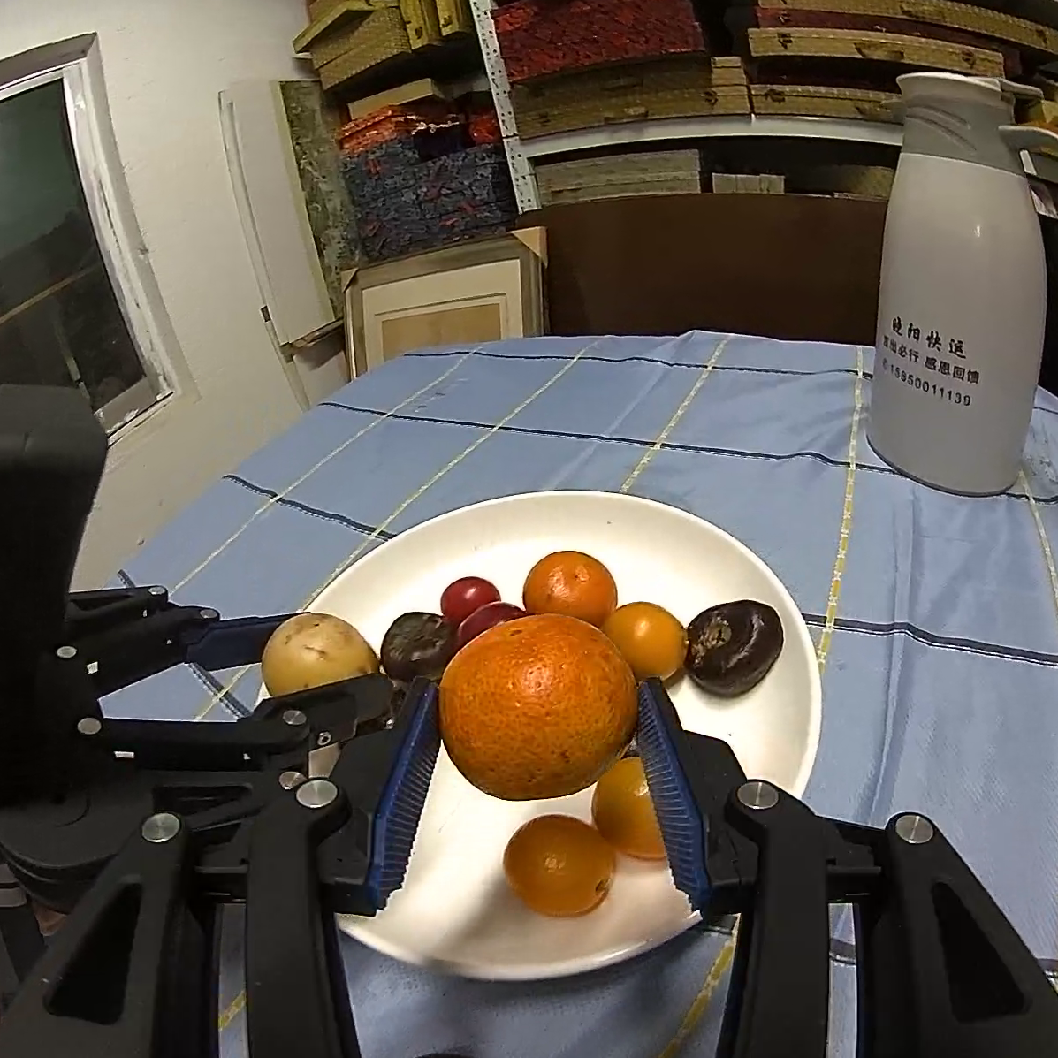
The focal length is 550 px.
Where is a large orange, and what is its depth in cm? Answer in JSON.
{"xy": [538, 695], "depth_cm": 10.6}
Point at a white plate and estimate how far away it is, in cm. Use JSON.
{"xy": [455, 915], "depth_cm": 17.0}
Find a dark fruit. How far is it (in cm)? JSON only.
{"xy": [735, 639], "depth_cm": 22.0}
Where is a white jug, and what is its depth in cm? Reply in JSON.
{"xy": [961, 320], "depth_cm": 24.4}
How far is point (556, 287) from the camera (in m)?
1.173
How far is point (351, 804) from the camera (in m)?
0.076
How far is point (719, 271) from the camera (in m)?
0.991
